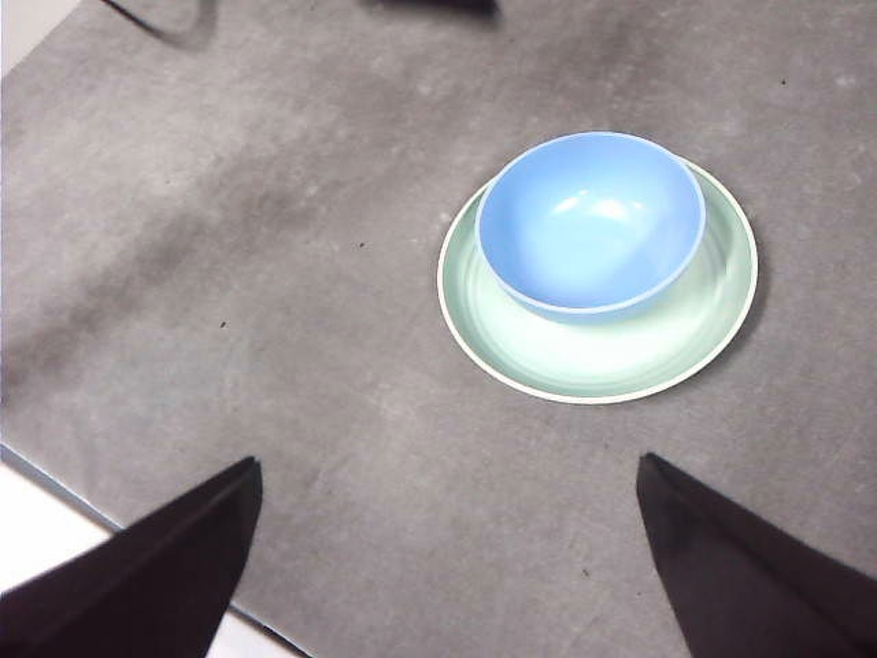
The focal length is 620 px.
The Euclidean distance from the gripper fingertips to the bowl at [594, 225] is 35 cm.
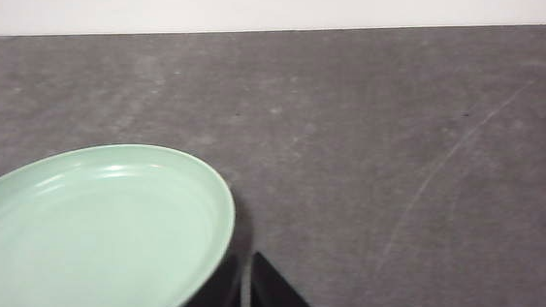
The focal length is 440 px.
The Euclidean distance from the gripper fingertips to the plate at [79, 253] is 21 cm.
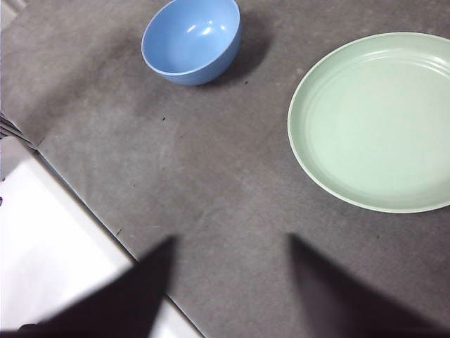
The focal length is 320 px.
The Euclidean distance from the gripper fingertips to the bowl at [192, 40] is 41 cm.
